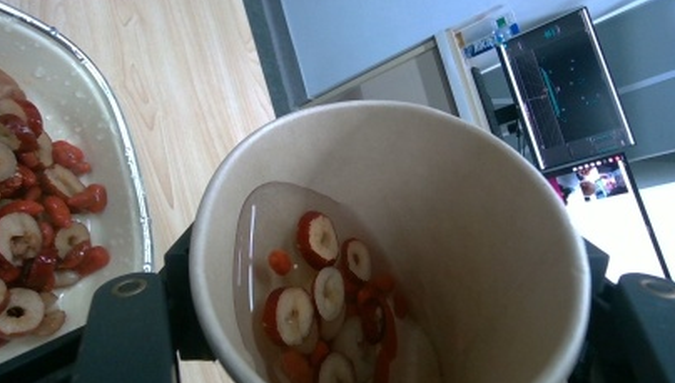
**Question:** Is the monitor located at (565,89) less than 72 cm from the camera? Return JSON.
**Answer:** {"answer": false}

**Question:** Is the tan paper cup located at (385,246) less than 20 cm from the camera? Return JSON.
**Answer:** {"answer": true}

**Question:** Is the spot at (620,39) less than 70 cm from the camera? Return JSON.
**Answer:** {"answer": false}

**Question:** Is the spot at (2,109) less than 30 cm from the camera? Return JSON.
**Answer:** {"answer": true}

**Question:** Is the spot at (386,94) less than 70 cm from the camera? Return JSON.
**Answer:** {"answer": false}

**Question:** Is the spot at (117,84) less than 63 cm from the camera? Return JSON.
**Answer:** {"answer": true}

